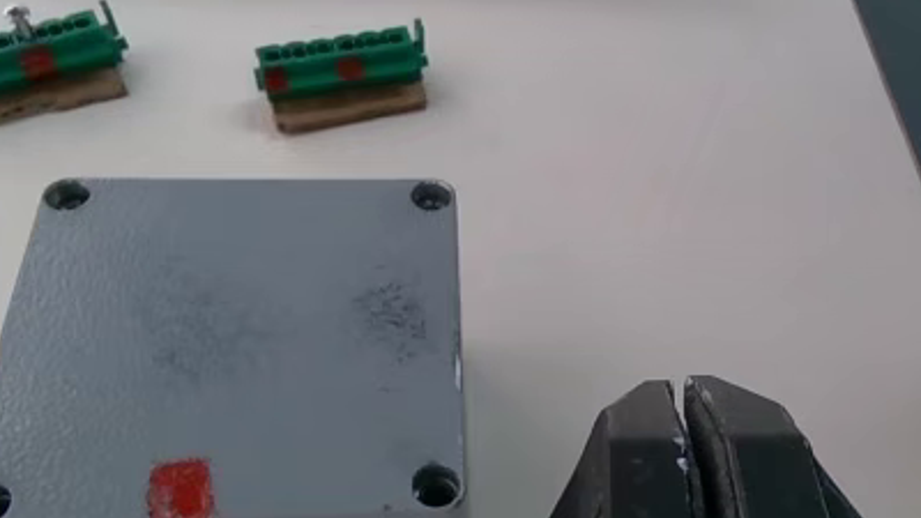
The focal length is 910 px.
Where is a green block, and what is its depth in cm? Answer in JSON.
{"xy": [390, 56], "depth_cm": 25.1}
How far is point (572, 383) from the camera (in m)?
0.212
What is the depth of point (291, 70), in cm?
24.2
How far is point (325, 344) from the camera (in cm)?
14.8
